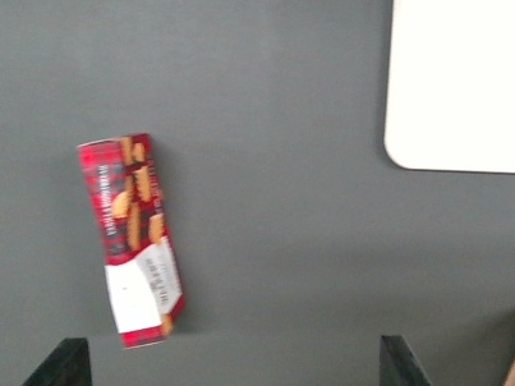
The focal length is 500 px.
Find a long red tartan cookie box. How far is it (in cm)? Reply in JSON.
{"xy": [115, 164], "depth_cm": 48.8}
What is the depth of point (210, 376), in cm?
61.2
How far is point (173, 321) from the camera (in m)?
0.55
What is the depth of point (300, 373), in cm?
61.1
